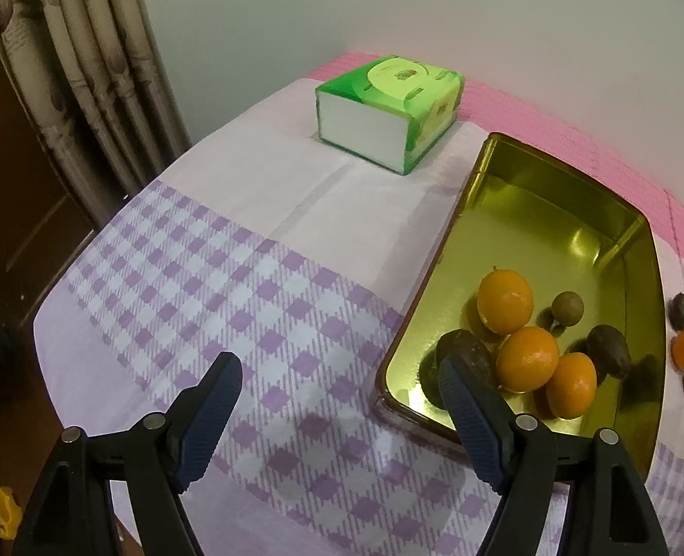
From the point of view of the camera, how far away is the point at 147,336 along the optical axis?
185 millimetres

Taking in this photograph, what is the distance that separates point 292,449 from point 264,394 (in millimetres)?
35

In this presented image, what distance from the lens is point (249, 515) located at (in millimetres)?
130

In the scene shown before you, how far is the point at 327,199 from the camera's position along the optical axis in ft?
0.797

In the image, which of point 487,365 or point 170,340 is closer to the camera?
point 487,365

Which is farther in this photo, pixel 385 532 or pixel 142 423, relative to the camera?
pixel 385 532

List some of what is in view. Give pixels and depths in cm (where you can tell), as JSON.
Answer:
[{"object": "curtain", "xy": [81, 53]}, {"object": "gold-lined tin", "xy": [533, 213], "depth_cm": 23.8}, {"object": "green tissue pack", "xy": [390, 115], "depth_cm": 22.4}]

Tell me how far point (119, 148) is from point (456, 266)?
1.001 meters

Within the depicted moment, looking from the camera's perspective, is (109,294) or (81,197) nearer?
(109,294)

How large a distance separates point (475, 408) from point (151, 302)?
0.701 ft

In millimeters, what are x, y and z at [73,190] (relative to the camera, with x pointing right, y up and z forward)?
(-797, 257, 659)

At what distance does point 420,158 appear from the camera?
0.888 ft

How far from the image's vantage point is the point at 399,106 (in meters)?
0.218

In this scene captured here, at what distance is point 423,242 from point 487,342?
8.3 cm

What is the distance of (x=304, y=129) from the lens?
300 mm

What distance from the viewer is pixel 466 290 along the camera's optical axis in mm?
201

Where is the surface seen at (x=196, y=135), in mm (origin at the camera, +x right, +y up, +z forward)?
(-485, 476, 899)

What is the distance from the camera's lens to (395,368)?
17.4 cm
